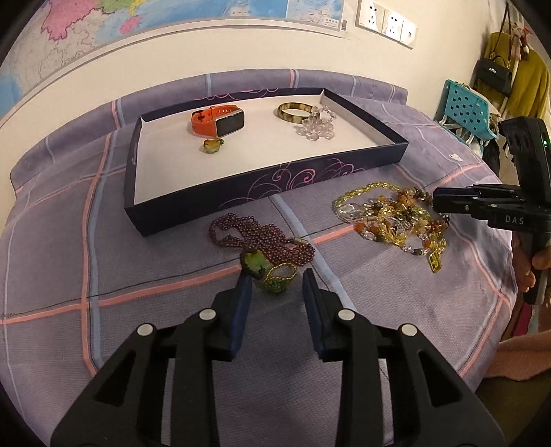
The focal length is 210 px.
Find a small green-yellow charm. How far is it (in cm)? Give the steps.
Pixel: (212, 145)
Endpoints: (201, 148), (223, 144)
Size in pixels = √((223 - 201)² + (148 - 144)²) = 22 px
Physical size ≈ 2.2 cm
Distance = focal length · physical size / size in pixels = 210 · 2.2 / 22 = 21.0 cm
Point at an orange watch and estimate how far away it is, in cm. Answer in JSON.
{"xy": [216, 120], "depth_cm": 20.4}
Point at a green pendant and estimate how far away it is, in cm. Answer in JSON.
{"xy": [255, 263], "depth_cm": 12.8}
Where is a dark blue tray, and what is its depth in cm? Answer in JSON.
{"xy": [310, 179], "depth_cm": 18.1}
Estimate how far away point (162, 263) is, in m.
0.13
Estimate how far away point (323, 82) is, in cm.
37.7
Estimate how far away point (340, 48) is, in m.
0.34
